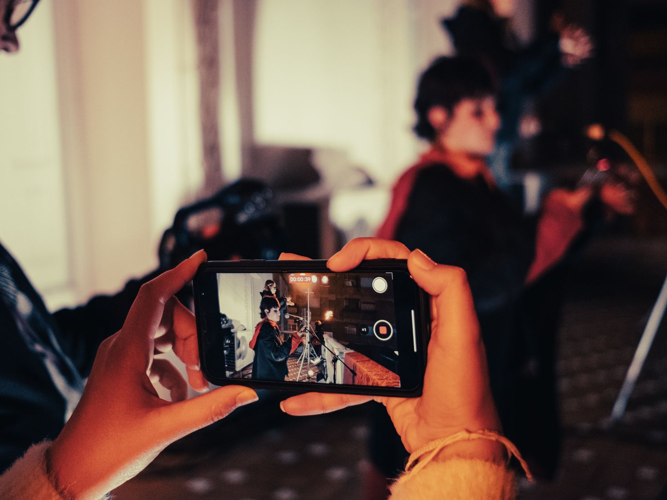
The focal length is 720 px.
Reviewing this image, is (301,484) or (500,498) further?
(301,484)

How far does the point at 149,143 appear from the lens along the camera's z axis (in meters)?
3.01

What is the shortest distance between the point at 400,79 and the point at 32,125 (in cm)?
288

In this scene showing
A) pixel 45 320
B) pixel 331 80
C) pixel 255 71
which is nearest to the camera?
pixel 45 320

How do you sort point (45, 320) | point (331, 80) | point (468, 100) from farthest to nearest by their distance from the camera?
1. point (331, 80)
2. point (468, 100)
3. point (45, 320)

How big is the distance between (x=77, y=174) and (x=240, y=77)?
95cm

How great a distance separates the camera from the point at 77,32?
9.73ft

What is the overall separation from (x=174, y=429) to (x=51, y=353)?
1.19 feet

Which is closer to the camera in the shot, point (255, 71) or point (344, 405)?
point (344, 405)

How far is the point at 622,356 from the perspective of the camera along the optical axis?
3985 mm

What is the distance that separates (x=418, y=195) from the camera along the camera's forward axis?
1.67 metres

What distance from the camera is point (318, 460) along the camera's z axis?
2.74 m

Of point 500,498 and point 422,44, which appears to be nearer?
point 500,498

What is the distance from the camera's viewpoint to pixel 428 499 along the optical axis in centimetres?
57

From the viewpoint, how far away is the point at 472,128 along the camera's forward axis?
186cm

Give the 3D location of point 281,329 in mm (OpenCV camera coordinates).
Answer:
(-44, 68, 619)

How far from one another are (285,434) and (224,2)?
197cm

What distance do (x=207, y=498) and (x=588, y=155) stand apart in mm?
1679

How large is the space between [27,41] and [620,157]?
2.34 metres

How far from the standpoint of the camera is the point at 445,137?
190cm

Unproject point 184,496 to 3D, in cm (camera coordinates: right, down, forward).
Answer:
(-50, 84, 246)

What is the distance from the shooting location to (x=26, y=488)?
2.05ft

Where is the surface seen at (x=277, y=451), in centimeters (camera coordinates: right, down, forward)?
(-22, 79, 283)
